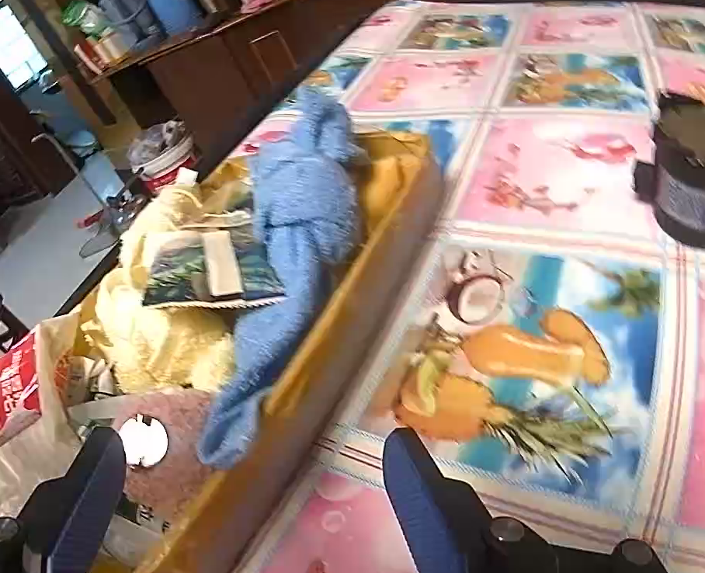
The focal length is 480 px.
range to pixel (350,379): 22.4 centimetres
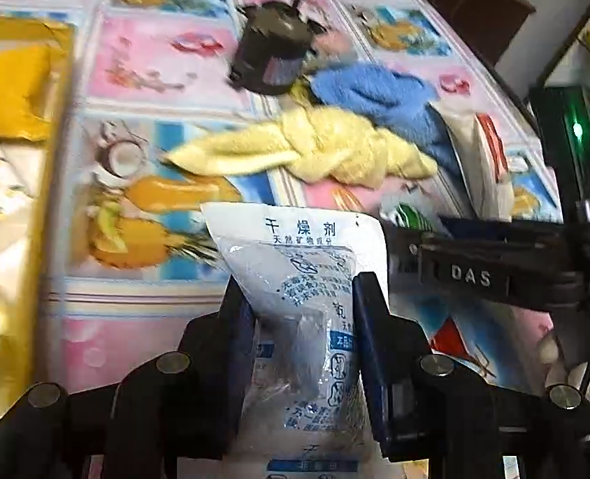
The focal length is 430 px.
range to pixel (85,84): 27.1 centimetres
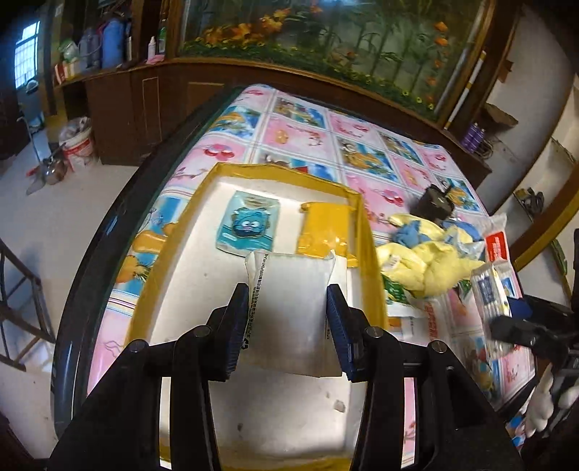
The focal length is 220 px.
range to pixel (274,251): 22.6 centimetres
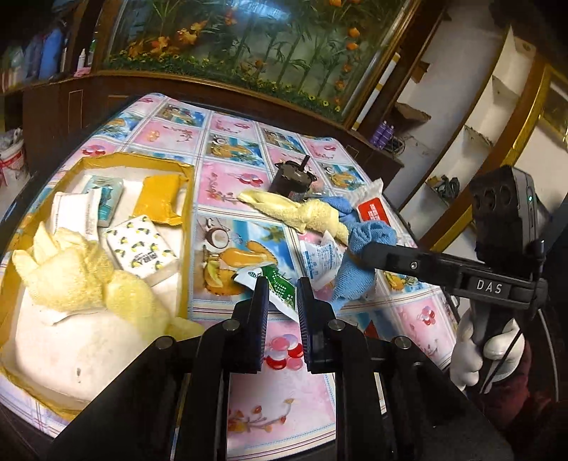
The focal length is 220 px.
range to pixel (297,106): 125.3 centimetres
